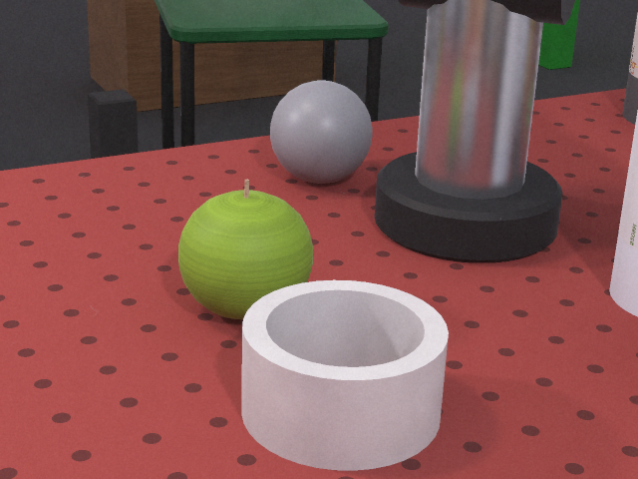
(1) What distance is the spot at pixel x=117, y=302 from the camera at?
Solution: 667 millimetres
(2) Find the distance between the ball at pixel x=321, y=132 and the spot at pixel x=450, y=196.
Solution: 112 millimetres
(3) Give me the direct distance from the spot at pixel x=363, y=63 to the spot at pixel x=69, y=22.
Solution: 1092 millimetres
